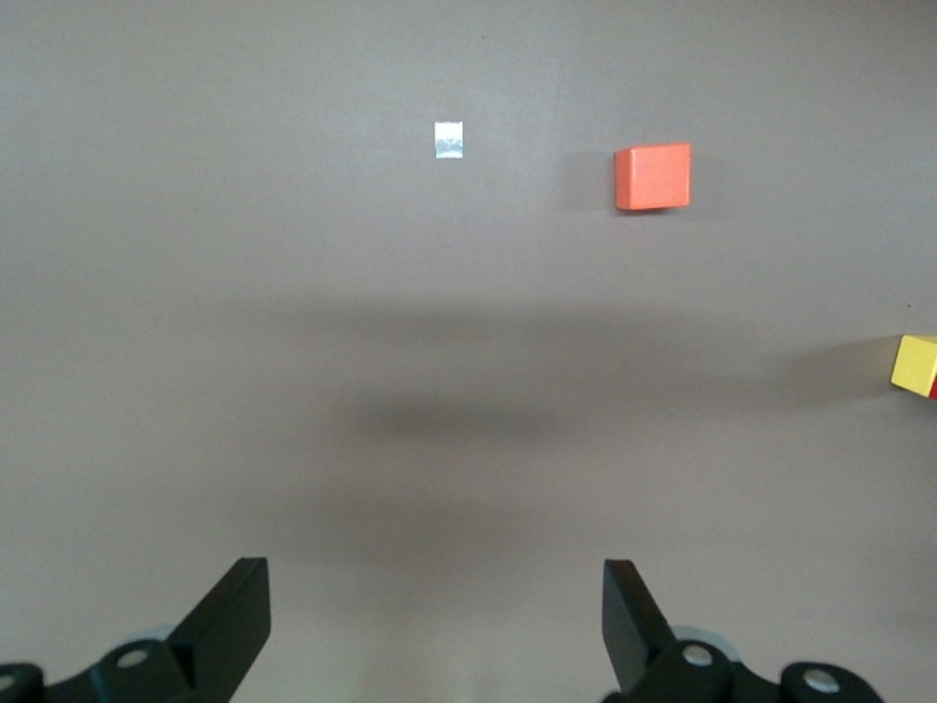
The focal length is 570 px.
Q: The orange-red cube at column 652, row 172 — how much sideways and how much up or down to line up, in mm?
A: right: 156; up: 187
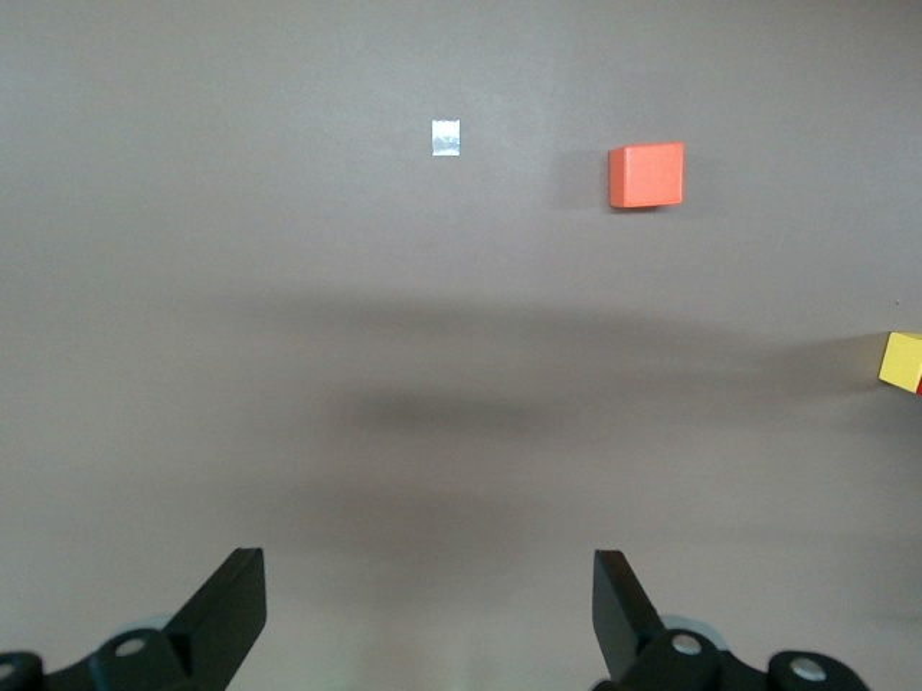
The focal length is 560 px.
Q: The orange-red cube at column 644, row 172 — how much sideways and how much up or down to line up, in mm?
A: right: 159; up: 185
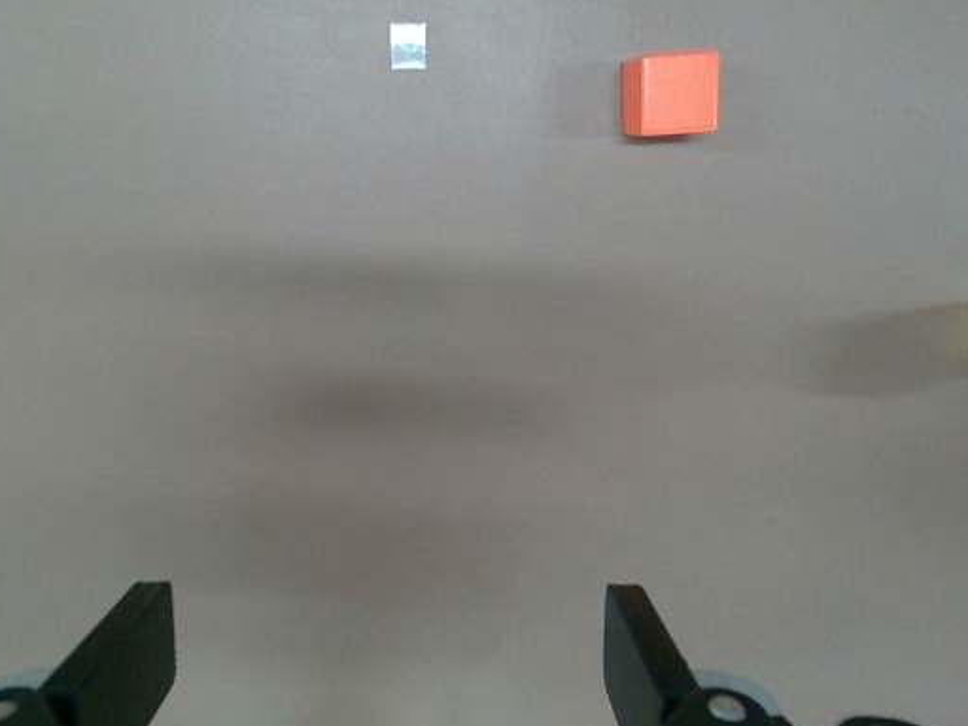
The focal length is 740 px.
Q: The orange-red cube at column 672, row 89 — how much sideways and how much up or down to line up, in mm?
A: right: 159; up: 184
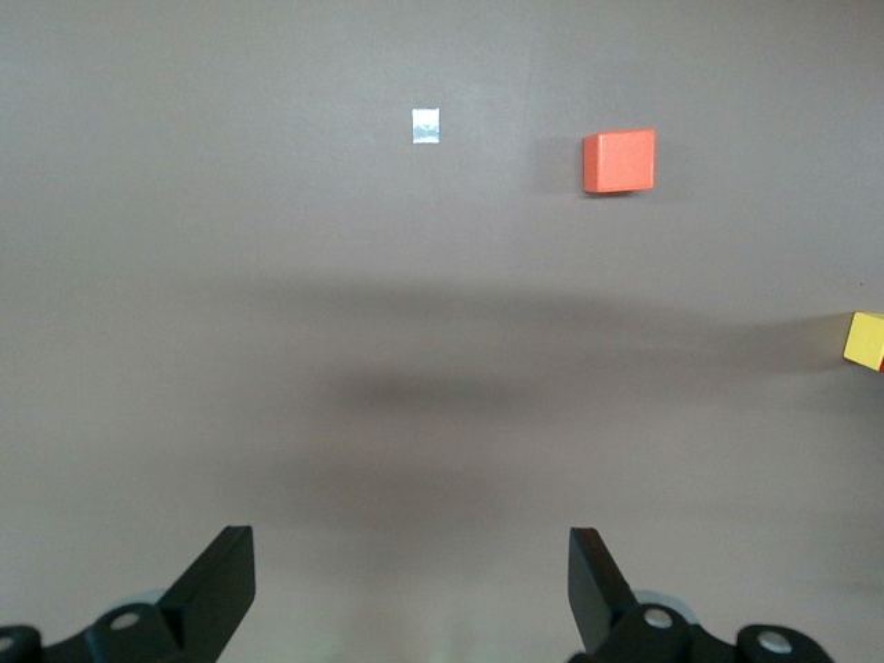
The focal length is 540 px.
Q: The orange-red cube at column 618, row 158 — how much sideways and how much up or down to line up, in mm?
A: right: 158; up: 190
